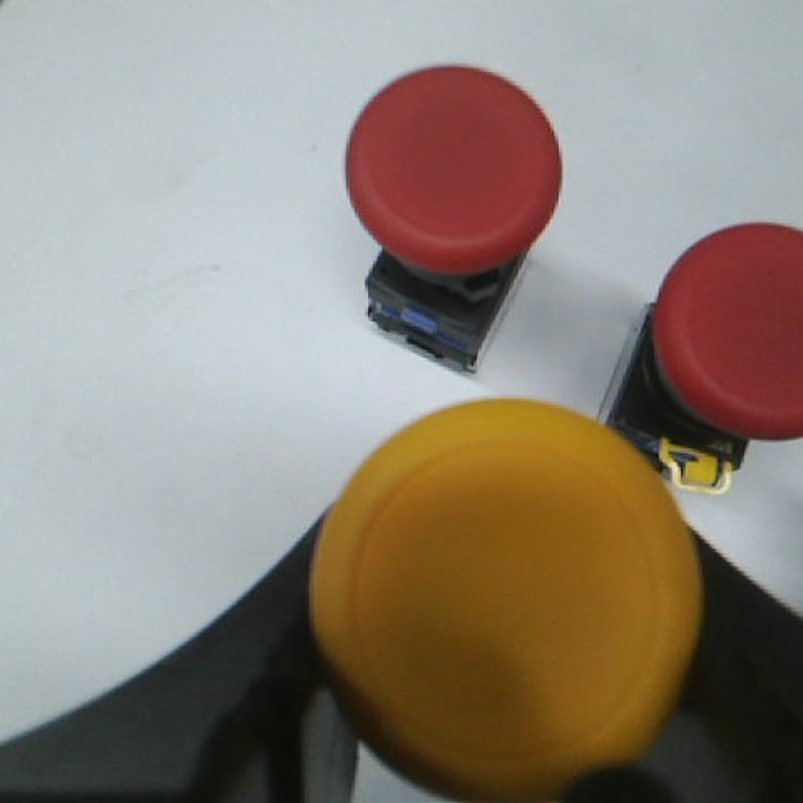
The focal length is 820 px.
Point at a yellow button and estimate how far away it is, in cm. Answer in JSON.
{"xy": [507, 593], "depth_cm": 8.6}
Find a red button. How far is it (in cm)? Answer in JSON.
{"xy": [455, 158], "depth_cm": 14.5}
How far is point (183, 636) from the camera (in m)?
0.20
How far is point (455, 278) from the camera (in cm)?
16.2
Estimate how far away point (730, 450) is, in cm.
17.5
